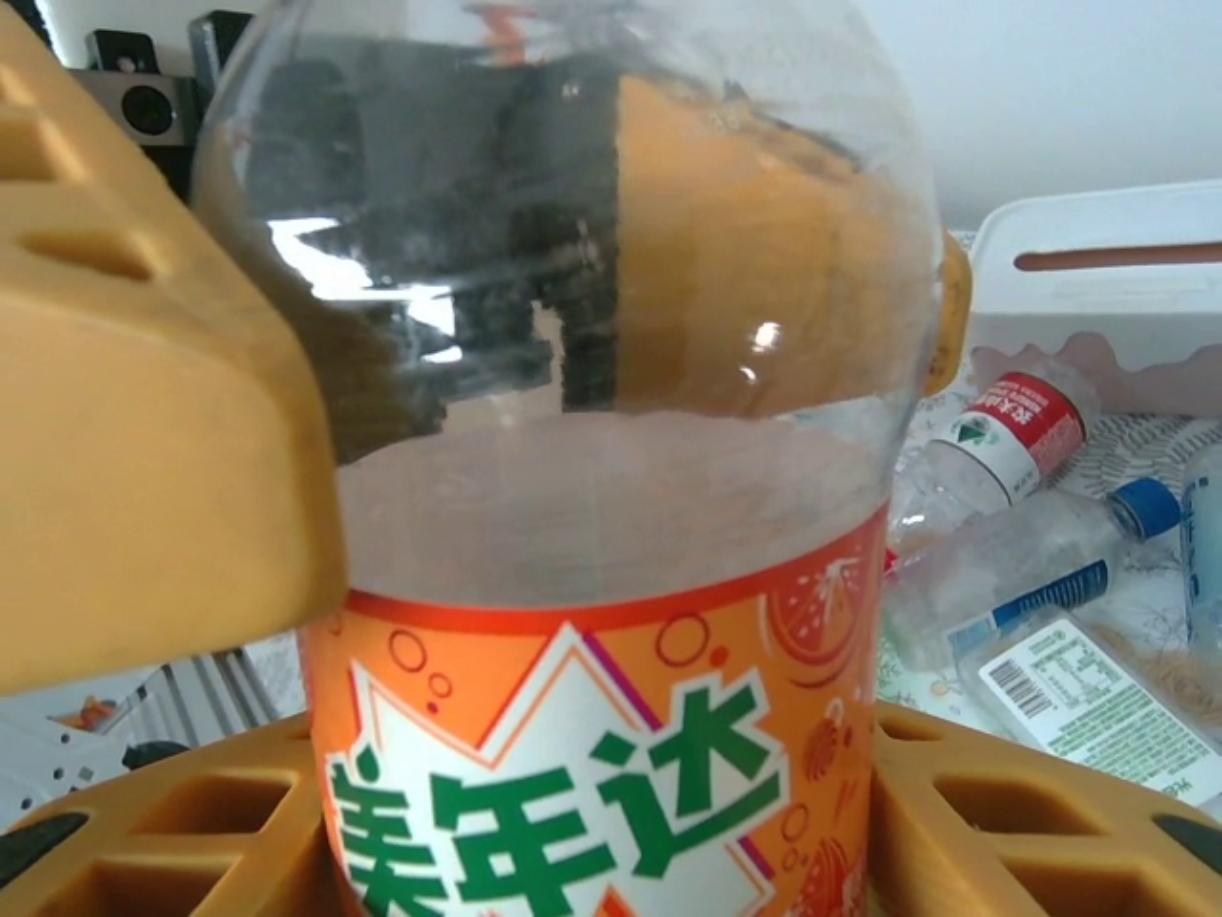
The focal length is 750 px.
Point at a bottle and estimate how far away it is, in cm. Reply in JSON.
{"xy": [1054, 549], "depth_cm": 39.3}
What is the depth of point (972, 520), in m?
0.430
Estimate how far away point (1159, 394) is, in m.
0.450
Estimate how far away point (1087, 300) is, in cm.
44.4
